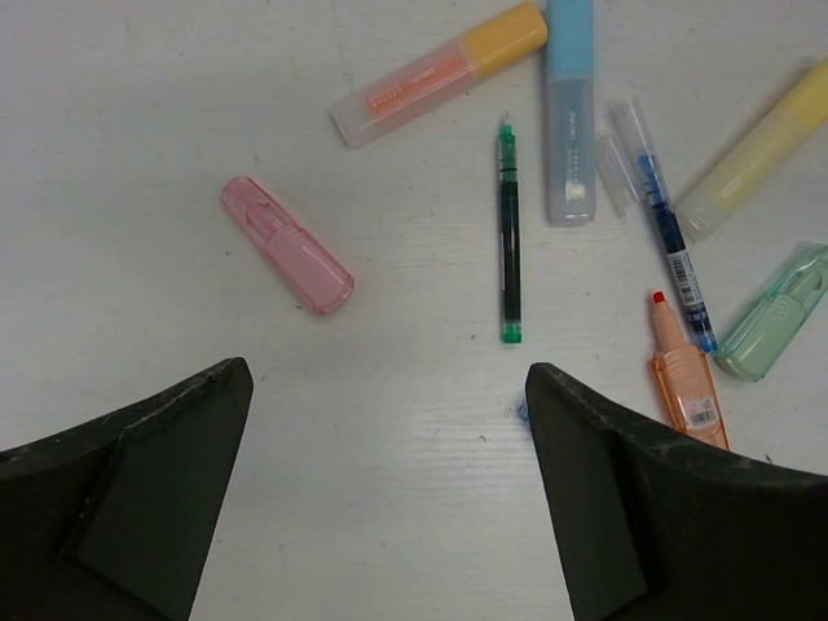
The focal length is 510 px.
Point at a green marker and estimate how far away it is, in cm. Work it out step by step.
Position in the image: (510, 216)
Endpoints: (507, 114), (512, 343)
Span in the image = sqrt((512 - 507)^2 + (343 - 114)^2) = 229 px
Actual span ≈ 12.3 cm
Distance = focal length * actual span / span in the image = 510 * 12.3 / 229 = 27.4 cm
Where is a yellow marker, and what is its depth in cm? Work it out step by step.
Position in the image: (800, 113)
Endpoints: (747, 136), (776, 166)
Span in the image = sqrt((776 - 747)^2 + (166 - 136)^2) = 42 px
Actual span ≈ 2.2 cm
Distance = focal length * actual span / span in the image = 510 * 2.2 / 42 = 26.7 cm
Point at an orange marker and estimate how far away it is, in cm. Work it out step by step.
Position in the image: (679, 362)
Endpoints: (657, 382), (708, 365)
Span in the image = sqrt((708 - 657)^2 + (382 - 365)^2) = 54 px
Actual span ≈ 2.8 cm
Distance = focal length * actual span / span in the image = 510 * 2.8 / 54 = 26.4 cm
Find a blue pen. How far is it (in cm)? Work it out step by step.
Position in the image: (628, 119)
Endpoints: (621, 101), (708, 352)
Span in the image = sqrt((708 - 621)^2 + (352 - 101)^2) = 266 px
Actual span ≈ 14.4 cm
Distance = focal length * actual span / span in the image = 510 * 14.4 / 266 = 27.6 cm
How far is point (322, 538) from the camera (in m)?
0.275
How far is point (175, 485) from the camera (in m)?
0.104
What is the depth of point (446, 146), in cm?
27.3
